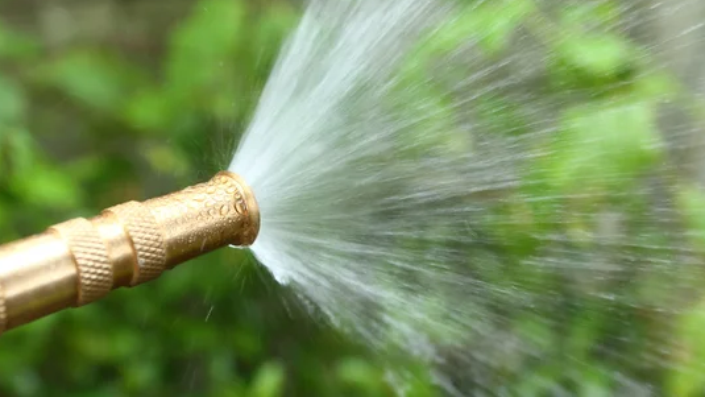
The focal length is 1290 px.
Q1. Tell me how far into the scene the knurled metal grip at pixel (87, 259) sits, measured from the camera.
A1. I'd say 16.7 in.

